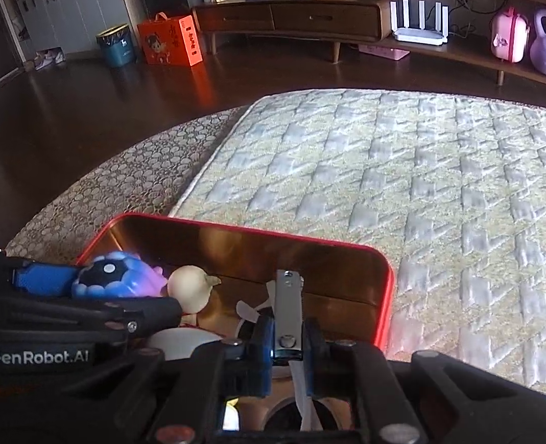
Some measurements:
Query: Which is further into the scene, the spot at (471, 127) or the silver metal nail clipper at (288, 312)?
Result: the spot at (471, 127)
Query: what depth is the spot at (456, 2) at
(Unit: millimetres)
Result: ~1407 mm
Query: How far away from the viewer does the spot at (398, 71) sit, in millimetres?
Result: ~1598 mm
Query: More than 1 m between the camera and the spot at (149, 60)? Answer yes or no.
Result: yes
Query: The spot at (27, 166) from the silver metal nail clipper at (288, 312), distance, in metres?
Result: ~2.103 m
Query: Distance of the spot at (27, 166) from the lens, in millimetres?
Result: ~1719 mm
